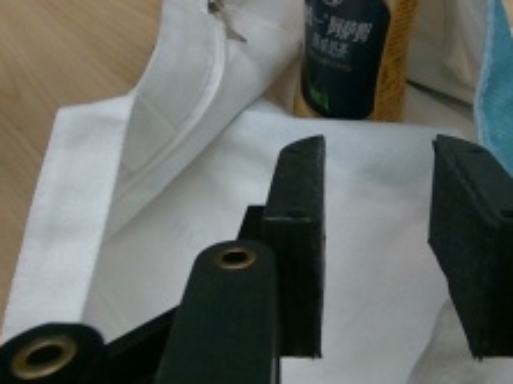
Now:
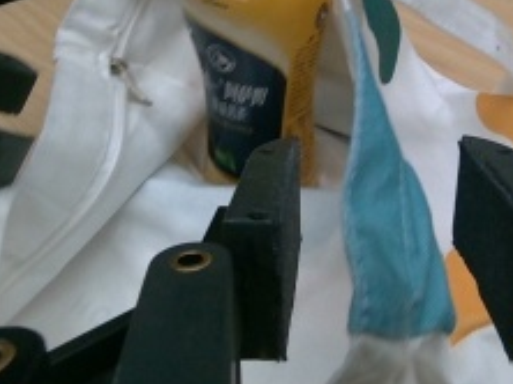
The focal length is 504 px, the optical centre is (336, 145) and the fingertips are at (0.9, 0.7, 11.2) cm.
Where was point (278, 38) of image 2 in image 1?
out of view
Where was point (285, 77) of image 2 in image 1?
[390, 13]
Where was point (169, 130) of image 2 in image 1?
[265, 65]
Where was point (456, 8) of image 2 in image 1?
out of view
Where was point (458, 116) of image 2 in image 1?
out of view
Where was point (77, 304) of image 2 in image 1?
[176, 225]
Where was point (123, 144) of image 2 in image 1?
[225, 70]
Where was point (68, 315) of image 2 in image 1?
[168, 235]
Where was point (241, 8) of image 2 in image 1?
out of view
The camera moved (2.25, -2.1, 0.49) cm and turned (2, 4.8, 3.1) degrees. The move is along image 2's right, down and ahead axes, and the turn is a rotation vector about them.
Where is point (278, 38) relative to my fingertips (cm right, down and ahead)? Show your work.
Match in image 1: out of view, so can't triangulate
Depth by eye ≈ 19.2 cm
Right of the camera = (x − centre x) × depth ÷ focal length = (278 − 336) × 19.2 ÷ 504 = -2.2 cm
Down from the camera = (y − centre y) × depth ÷ focal length = (38 − 145) × 19.2 ÷ 504 = -4.1 cm
Offset = (right, down, depth) − fingertips = (-2.2, -4.1, 19.2) − (0.9, 0.7, 11.2) = (-3.1, -4.8, 8.0) cm
Between the fingers? no
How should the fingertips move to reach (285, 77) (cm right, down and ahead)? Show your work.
Match in image 1: (390, 13)
Lens distortion: small
Without the rotation = (390, 13) rotated by (-2, -4.8, -3.1) degrees = (341, 31)
Disparity in x = 341 − 285 = 56 px
Pixels from centre = 341 − 336 = 5 px
Depth = (focal length × move right − pixels from centre × move ahead) ÷ disparity = (504 × 2.25 − 5 × 0.49) ÷ 56 = (1134 − 2.45) ÷ 56 = 1131.55 ÷ 56 = 20.2 cm
Right of the camera = (x − centre x) × depth ÷ focal length = (285 − 336) × 20.2 ÷ 504 = -2.0 cm
Down from the camera = (y − centre y) × depth ÷ focal length = (77 − 145) × 20.2 ÷ 504 = -2.7 cm
Offset = (right, down, depth) − fingertips = (-2.0, -2.7, 20.2) − (0.9, 0.7, 11.2) = (-2.9, -3.4, 9.0) cm
Between the fingers? no
